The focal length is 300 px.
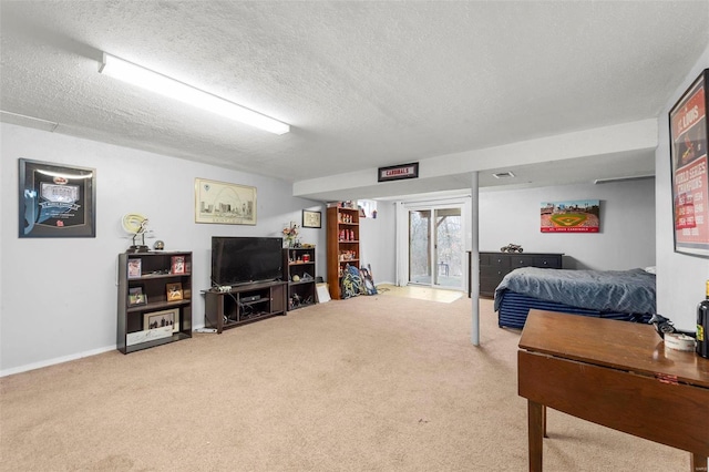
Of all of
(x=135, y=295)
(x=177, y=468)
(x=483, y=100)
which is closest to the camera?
(x=177, y=468)

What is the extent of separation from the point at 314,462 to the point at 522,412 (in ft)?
4.96

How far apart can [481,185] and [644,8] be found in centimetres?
384

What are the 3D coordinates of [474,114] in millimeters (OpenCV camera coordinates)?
(1046, -1056, 2574)

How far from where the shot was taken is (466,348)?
11.1ft

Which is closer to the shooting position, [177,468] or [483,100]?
[177,468]

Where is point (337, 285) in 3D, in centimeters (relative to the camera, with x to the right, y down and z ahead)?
(-35, 101, 605)

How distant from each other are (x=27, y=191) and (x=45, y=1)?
239cm

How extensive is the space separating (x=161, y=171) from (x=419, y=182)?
3.49m

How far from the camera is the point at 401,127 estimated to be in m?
2.90

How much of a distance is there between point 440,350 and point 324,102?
2794mm

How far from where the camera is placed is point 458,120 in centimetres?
270

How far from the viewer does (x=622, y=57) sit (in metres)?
1.75

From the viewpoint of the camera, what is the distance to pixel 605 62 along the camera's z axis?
1.81 meters

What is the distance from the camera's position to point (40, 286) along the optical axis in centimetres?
292

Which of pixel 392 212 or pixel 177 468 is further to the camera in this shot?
pixel 392 212

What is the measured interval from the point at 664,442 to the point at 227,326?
13.7ft

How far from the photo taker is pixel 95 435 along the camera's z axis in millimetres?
1875

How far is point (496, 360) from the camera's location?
10.00ft

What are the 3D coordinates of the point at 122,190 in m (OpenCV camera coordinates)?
(-2.72, -0.54, 3.46)

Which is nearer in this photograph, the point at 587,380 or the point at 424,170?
the point at 587,380

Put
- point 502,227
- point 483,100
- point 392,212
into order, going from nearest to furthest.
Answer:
1. point 483,100
2. point 502,227
3. point 392,212

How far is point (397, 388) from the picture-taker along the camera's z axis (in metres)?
2.48
